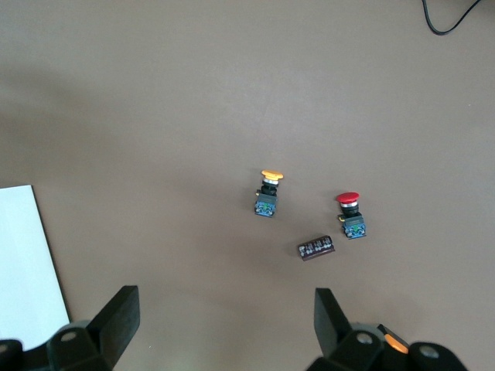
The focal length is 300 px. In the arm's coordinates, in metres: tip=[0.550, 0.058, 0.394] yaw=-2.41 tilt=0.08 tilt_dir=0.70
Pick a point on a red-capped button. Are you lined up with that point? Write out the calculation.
Red-capped button: at (349, 197)
Going straight down, the gripper lands at: (257, 196)
Gap right in the picture ≈ 0.162 m
Gap up in the picture ≈ -0.003 m
Picture right, in the arm's axes = (cos(yaw), sin(yaw)) = (cos(-2.41), sin(-2.41)) = (-0.744, -0.668)
Picture up, in the arm's axes = (-sin(yaw), cos(yaw)) = (0.668, -0.744)
Move = gap right · picture right + gap up · picture up = 0.162 · (-0.744, -0.668) + (-0.003) · (0.668, -0.744) = (-0.123, -0.106) m
Target = tip + move = (0.550, 0.058) + (-0.123, -0.106) = (0.427, -0.048) m
Distance to move = √((-0.123)² + (-0.106)²) = 0.162 m
Lined up (within 0.02 m)? 0.162 ≥ 0.02, so no
